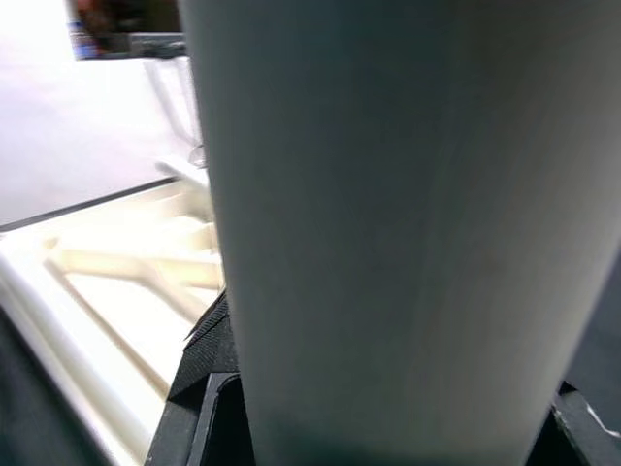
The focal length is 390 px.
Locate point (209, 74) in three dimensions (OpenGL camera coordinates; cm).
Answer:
(-1.2, 1.9, -4.7)

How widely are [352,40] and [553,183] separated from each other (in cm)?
2.6

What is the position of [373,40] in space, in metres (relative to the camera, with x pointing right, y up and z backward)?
(0.006, 0.018, -0.037)

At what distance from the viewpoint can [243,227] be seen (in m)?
0.052

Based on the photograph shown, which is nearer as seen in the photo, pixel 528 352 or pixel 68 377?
pixel 528 352

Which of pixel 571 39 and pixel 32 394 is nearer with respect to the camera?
pixel 571 39

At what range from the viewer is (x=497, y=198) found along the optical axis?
0.138 ft

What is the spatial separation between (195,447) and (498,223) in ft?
0.168

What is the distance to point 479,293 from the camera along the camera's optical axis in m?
0.046

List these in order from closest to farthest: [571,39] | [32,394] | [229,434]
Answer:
[571,39]
[229,434]
[32,394]

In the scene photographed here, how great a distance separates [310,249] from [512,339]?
0.092ft

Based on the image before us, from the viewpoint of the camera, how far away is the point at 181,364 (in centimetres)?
7.0

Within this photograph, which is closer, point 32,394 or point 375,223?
point 375,223

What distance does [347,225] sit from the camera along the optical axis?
4.5 centimetres

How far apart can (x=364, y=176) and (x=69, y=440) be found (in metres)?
0.303

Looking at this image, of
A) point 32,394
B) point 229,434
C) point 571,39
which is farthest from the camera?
point 32,394

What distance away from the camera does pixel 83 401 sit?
274mm

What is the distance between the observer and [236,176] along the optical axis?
0.161 feet

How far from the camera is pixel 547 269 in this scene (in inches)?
1.82

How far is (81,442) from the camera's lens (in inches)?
10.03

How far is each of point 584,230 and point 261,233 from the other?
0.038 m

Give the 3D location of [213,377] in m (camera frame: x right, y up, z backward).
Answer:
(-0.016, -0.024, -0.065)

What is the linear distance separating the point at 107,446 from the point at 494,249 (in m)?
0.281
